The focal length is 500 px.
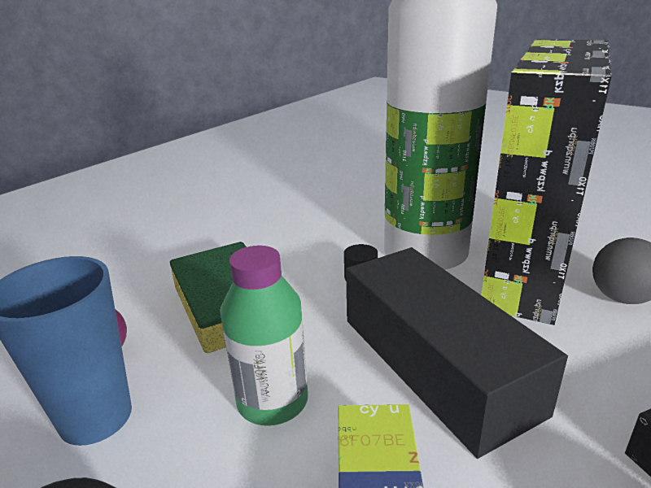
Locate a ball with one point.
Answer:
(624, 270)

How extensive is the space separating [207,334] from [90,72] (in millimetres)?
2540

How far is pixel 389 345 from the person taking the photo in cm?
37.0

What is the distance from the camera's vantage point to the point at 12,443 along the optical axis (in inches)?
13.05

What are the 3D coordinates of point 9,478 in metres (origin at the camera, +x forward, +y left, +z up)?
(0.308, 0.193, -0.144)

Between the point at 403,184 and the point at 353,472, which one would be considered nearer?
the point at 353,472

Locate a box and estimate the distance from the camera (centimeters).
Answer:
(455, 349), 31.4 centimeters

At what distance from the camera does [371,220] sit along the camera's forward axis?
59.5 cm

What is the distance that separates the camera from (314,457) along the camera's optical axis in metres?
0.31

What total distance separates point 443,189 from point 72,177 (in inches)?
22.73

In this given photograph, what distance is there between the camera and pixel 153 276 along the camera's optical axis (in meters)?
0.51

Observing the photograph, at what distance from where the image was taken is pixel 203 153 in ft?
2.74

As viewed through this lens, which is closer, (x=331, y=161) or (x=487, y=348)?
(x=487, y=348)

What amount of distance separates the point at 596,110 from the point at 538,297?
0.501 feet

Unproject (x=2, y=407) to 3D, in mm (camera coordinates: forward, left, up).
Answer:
(359, 230, -117)

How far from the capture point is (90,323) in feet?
0.95

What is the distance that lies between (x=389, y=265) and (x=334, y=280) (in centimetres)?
9.6

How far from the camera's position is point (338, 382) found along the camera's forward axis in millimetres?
368

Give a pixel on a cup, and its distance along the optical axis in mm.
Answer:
(67,345), 283 mm

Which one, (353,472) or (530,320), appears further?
(530,320)
